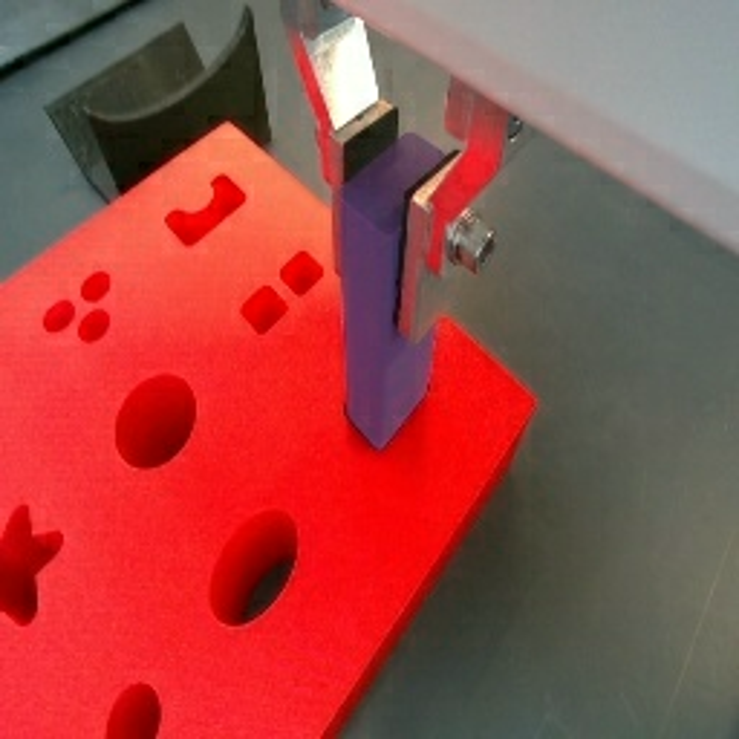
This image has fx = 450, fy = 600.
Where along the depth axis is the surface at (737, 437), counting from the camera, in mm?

240 millimetres or so.

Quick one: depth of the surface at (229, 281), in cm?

That's 22.8 centimetres.

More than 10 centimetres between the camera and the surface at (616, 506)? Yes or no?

Yes.

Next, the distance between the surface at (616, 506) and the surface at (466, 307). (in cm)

Roughly 11.7 centimetres.

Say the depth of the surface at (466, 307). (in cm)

28.1 centimetres, roughly.

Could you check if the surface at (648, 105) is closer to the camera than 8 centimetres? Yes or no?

Yes.

